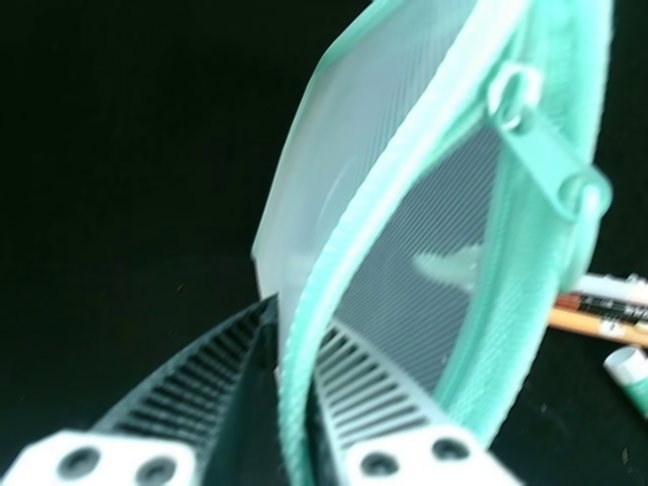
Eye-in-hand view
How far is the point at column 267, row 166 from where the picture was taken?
about 10 inches
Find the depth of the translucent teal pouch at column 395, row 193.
about 3 inches
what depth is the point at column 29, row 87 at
about 11 inches
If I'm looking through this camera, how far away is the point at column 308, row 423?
about 4 inches
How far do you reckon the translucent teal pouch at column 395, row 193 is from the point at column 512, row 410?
about 9 inches
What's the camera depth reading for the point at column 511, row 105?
about 4 inches
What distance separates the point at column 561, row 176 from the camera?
about 4 inches
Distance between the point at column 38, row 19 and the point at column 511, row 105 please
about 11 inches
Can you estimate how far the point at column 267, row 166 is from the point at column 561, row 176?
about 8 inches
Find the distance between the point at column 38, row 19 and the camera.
about 11 inches
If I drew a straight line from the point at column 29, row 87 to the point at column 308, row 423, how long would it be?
about 11 inches
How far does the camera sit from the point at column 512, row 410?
about 10 inches
